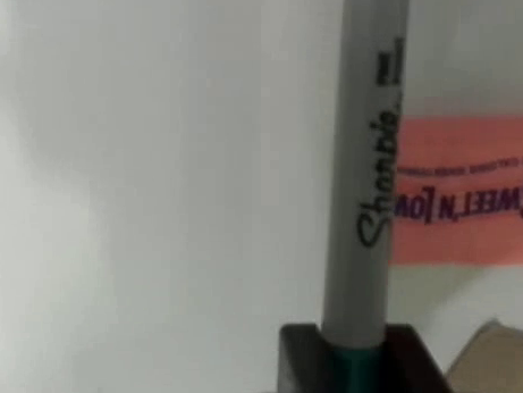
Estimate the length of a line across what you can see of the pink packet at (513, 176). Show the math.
Real span ≈ 3.5 cm
Endpoints: (513, 115), (515, 265)
Apparent span = √((515 − 513)² + (265 − 115)²) = 150 px
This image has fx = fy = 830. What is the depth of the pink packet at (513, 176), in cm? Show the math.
Distance = focal length × real span ÷ apparent span = 830 × 3.5 ÷ 150 = 19.4 cm
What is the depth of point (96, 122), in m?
0.177
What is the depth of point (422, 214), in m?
0.187
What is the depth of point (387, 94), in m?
0.145
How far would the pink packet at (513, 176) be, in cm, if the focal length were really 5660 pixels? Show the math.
Distance = focal length × real span ÷ apparent span = 5660 × 3.5 ÷ 150 = 132.1 cm
